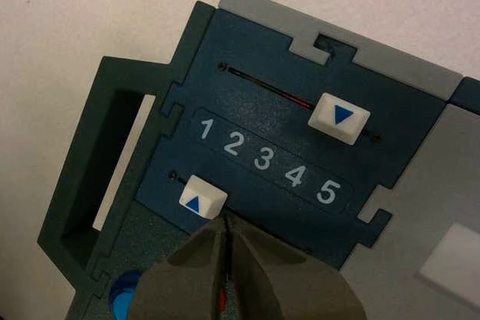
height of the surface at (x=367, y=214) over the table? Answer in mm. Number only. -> 87
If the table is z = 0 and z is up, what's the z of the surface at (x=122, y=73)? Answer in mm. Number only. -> 87
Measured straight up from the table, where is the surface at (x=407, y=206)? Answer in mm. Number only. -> 87
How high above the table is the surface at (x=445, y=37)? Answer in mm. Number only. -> 0
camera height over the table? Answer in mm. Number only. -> 231
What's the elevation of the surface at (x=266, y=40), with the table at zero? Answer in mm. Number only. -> 88
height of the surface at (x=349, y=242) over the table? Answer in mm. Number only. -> 87
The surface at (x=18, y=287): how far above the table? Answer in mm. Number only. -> 0
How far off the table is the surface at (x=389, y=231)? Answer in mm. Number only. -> 87
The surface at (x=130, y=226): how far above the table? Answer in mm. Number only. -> 88
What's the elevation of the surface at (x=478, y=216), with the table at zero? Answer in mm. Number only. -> 86
